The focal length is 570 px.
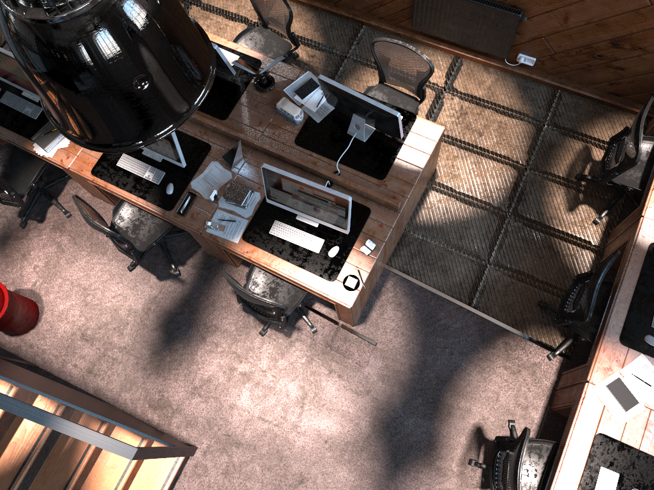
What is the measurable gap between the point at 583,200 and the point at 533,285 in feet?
3.17

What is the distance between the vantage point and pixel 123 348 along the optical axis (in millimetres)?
5080

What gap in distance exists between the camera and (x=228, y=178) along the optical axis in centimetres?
473

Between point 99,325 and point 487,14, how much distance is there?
4512 millimetres

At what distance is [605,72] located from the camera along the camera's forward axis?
5223 millimetres

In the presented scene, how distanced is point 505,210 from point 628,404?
2002 mm

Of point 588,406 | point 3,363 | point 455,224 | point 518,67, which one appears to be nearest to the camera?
point 588,406

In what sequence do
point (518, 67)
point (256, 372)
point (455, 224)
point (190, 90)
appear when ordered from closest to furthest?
point (190, 90)
point (256, 372)
point (455, 224)
point (518, 67)

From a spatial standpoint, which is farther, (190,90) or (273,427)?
(273,427)

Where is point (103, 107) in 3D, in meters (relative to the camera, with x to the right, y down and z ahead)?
(-0.49, -0.30, 1.23)

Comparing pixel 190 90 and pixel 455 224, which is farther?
pixel 455 224

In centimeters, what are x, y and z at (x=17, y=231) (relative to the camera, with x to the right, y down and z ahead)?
(-303, -13, 555)

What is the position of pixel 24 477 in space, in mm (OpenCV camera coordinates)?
(-2134, 1643, 3997)

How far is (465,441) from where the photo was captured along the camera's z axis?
4591 mm

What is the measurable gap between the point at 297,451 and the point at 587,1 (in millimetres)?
4397

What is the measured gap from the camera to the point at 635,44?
15.8 feet

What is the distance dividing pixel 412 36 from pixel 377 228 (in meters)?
2.52

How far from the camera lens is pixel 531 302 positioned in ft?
16.2

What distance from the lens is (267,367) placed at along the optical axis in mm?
4918

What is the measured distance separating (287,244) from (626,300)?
257 centimetres

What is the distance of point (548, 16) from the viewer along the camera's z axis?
16.2 feet

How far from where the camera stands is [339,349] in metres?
4.91
